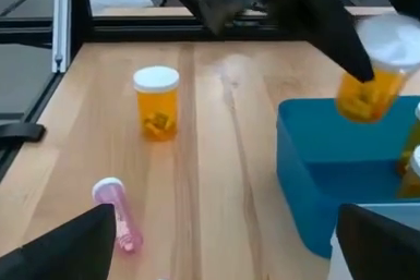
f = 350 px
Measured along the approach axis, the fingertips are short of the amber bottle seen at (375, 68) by 0.118 meters.
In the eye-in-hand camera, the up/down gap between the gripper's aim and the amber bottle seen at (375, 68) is 0.032 meters up.
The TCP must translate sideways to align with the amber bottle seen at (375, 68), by 0.099 meters right.
